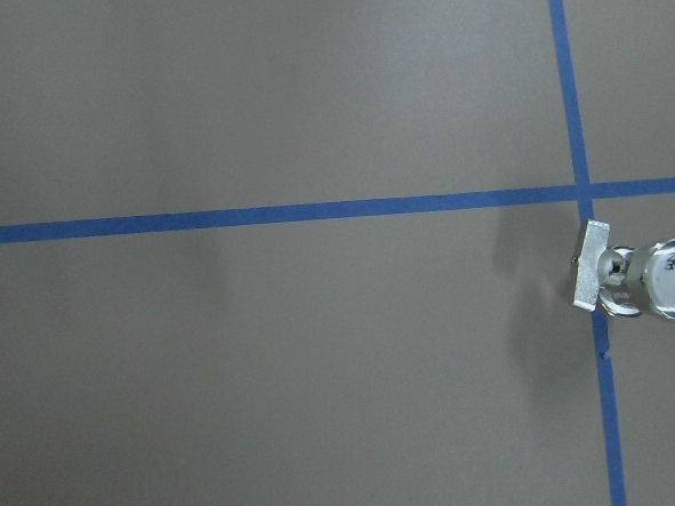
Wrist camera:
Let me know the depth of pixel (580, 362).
I'd say 33.8 centimeters.

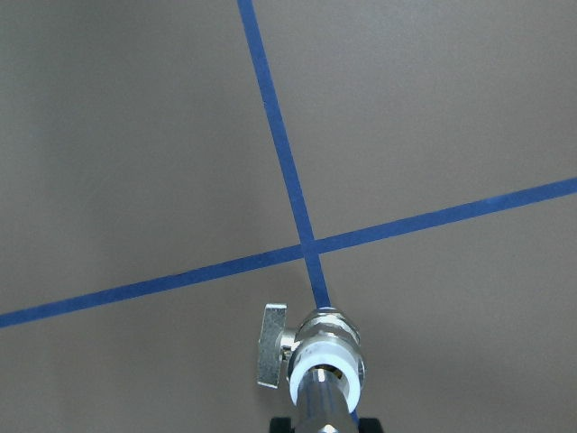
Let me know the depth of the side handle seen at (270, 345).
I'd say 24.6 centimeters.

